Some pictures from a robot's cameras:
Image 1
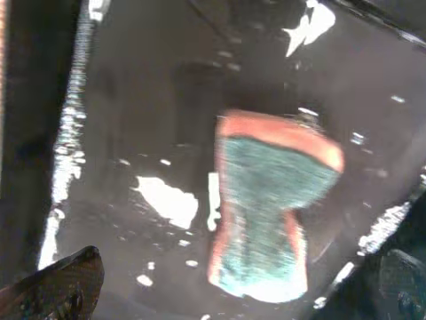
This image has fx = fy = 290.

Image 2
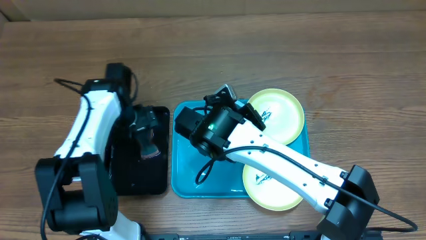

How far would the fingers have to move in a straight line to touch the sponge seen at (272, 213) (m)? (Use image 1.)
0.037 m.
